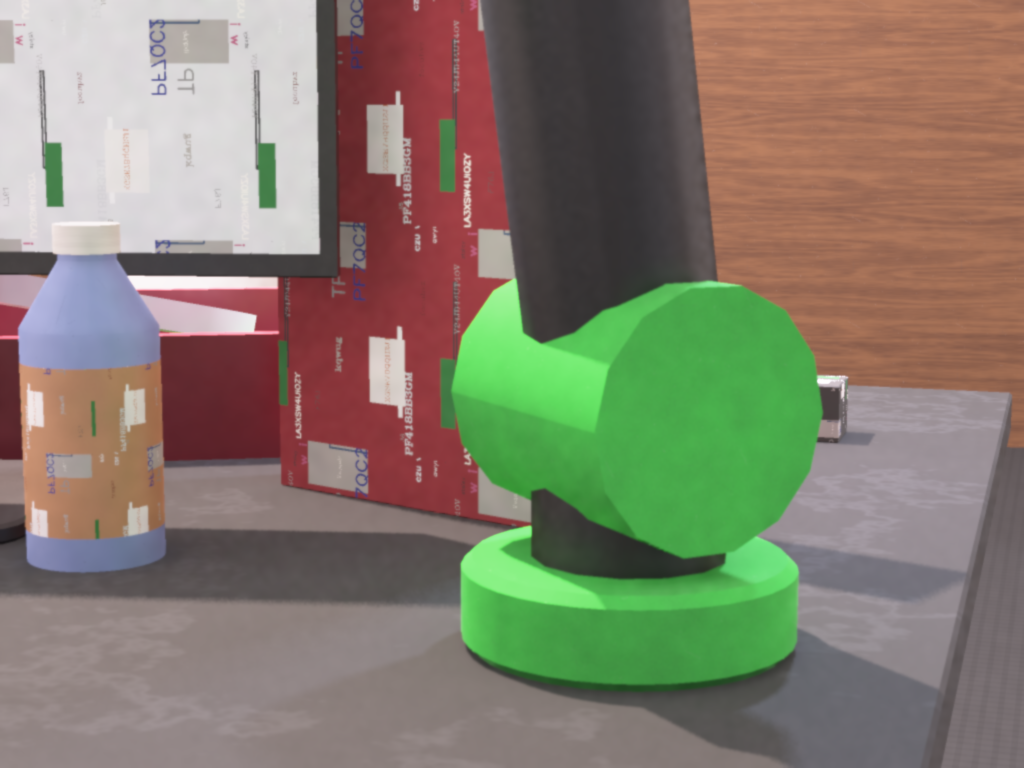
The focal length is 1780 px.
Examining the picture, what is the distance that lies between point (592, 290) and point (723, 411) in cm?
6.4

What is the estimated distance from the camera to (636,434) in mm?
617

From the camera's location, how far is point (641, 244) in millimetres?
629

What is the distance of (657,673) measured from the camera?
0.63m

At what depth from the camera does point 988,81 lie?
15.178 feet

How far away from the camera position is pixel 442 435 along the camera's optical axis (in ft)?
2.98

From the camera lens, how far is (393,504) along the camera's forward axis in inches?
36.87

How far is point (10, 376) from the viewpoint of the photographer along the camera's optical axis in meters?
1.03

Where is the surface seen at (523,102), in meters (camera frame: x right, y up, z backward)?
(0.004, 0.099, -0.628)

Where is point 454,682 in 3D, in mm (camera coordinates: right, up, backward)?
(-21, -108, -642)

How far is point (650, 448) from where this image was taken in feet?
2.04

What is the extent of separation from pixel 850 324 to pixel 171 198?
4.02 metres

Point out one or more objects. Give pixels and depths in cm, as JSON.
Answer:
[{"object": "bottle", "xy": [91, 411], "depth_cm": 78.7}]

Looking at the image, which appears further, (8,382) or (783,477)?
(8,382)

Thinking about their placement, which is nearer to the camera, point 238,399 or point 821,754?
point 821,754

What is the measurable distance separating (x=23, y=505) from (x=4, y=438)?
16.2 cm

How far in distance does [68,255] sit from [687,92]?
0.31 m

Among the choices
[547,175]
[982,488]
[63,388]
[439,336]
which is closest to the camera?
[547,175]
